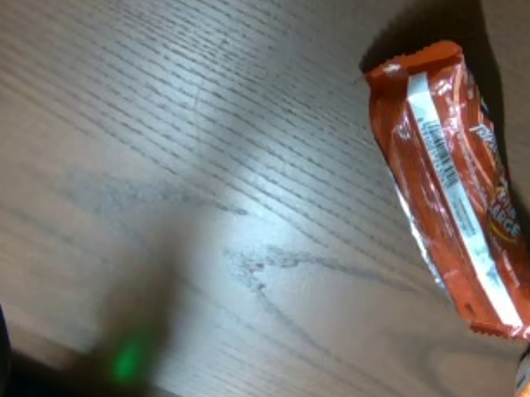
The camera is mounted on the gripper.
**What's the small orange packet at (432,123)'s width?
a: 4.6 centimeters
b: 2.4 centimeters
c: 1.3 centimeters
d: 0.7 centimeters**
a

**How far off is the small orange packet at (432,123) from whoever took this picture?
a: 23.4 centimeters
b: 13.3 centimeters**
a

